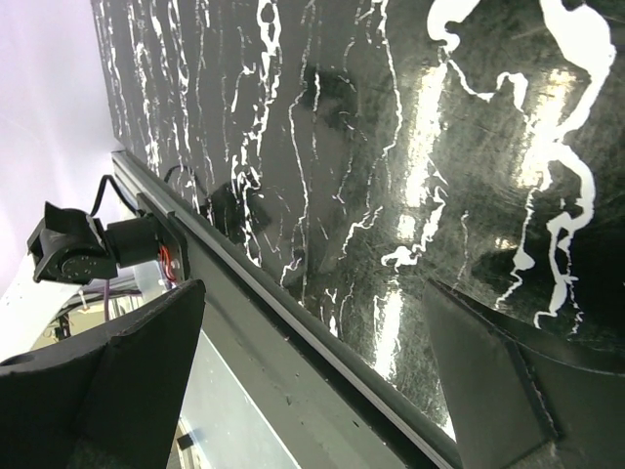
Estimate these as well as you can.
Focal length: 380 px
- depth check: the spot at (x=176, y=418) beyond the spot at (x=489, y=356)? Answer yes or no.
- yes
- What is the direct line distance between the spot at (x=142, y=307) and the spot at (x=60, y=189)? (in centimeters)
- From the spot at (x=142, y=307) to the spot at (x=60, y=189) it is 74.3 cm.
- Point to the black motor block. Not visible? Then just say skip.
- (x=78, y=244)
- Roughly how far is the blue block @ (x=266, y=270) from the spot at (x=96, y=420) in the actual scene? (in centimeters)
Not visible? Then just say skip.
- skip
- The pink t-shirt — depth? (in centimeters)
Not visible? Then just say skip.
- skip
